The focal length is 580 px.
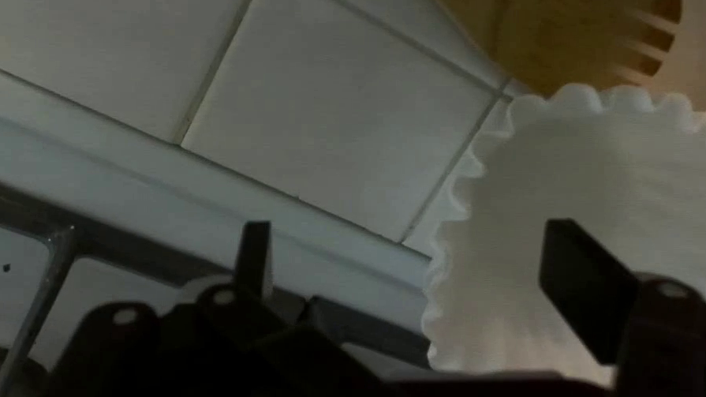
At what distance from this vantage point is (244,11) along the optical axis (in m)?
0.214

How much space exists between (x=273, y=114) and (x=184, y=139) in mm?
38

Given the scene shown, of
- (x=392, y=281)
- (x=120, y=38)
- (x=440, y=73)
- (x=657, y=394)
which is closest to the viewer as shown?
(x=657, y=394)

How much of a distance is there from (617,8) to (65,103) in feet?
0.740

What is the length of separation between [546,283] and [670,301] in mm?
49

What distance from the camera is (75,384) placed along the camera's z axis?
0.090m

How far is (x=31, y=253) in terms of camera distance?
10.60 inches

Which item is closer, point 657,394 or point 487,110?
point 657,394

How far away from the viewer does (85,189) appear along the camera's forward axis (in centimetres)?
23.4

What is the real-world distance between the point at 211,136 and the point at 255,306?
0.441ft

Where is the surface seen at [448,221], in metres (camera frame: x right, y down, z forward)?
(0.036, 0.009, 0.224)

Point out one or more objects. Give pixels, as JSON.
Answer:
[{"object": "bowl-shaped filter", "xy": [593, 192]}]

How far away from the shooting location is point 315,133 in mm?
245

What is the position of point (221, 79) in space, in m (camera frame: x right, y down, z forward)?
(-0.052, -0.047, 0.224)

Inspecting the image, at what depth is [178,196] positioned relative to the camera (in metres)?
0.246

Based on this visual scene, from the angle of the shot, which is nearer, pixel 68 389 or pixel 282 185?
pixel 68 389

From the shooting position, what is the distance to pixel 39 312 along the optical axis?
22.6cm

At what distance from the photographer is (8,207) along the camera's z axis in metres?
0.224
